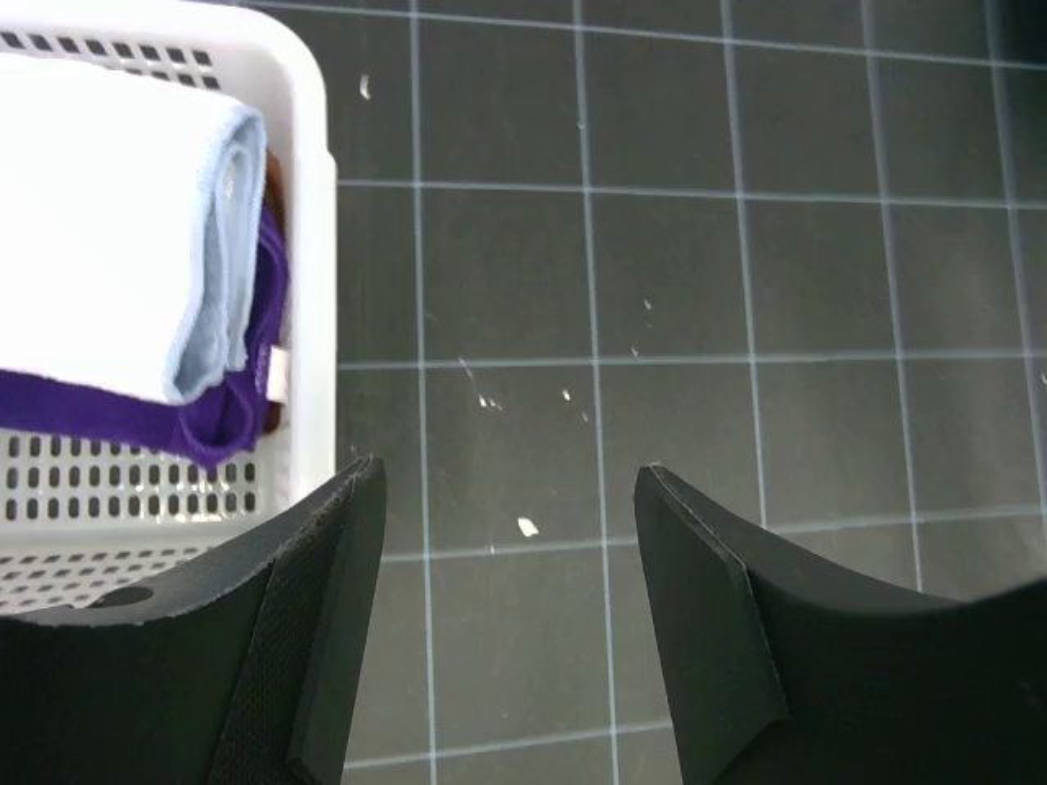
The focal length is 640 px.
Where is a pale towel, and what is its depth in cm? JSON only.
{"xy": [115, 229], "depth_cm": 24.2}
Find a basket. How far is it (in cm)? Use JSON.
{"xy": [303, 98], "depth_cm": 26.3}
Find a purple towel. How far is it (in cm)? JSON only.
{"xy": [98, 417], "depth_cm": 28.3}
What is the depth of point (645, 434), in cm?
39.1
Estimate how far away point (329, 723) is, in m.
0.103
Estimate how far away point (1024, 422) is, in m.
0.443
